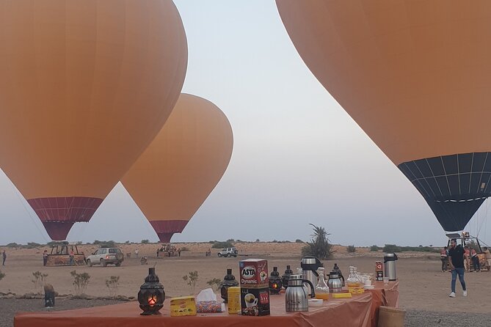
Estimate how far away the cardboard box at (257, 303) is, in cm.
407.0
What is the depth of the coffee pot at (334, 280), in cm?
634.4
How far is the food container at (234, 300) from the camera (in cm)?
439.5
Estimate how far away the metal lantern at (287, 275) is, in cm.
657.0
